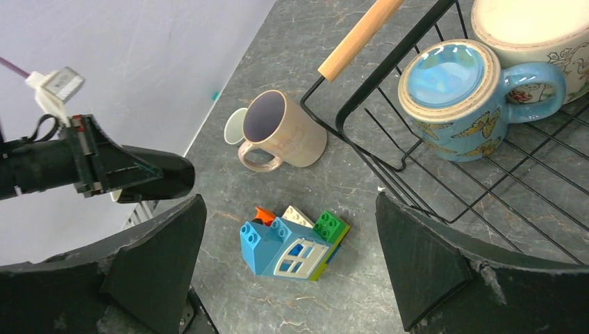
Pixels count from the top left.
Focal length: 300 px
1. Locate the cream mug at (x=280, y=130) in 3D relative to the camera. Output x, y, z in millimeters, where the axes are x right, y down, z forward.
[-16, -51, 413]
